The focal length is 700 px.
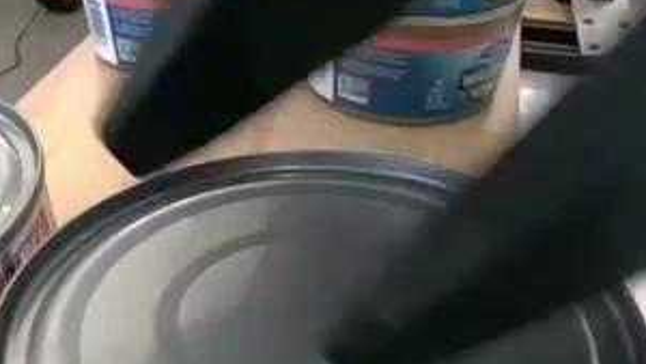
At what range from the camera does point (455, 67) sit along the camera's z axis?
26.4 centimetres

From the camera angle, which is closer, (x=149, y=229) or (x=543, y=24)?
(x=149, y=229)

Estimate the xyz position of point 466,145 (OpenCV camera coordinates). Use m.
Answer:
(0.052, -0.013, 0.268)

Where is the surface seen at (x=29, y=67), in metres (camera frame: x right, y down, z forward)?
(-1.010, -0.392, 2.353)

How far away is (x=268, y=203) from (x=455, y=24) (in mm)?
162

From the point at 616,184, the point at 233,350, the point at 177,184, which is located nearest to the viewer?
the point at 616,184

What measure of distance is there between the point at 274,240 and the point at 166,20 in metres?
0.035

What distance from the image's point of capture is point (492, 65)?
0.274 meters

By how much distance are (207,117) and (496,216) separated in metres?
0.051

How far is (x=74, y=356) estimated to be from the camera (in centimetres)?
8.2

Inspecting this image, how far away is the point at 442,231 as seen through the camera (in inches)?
2.75

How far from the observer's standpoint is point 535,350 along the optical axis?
0.089m

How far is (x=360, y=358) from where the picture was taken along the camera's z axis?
0.074 metres

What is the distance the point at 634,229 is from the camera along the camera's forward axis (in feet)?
0.220

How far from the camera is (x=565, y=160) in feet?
0.215

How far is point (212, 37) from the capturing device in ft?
0.320

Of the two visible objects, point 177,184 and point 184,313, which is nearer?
point 184,313

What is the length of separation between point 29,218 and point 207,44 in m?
0.059

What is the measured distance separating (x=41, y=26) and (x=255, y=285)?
277.4 cm

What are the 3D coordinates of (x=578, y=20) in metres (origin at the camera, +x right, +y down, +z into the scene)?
(0.229, -0.144, 0.684)

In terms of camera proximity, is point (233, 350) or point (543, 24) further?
point (543, 24)

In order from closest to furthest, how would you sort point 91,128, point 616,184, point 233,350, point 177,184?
point 616,184
point 233,350
point 177,184
point 91,128

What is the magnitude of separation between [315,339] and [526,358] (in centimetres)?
2.6
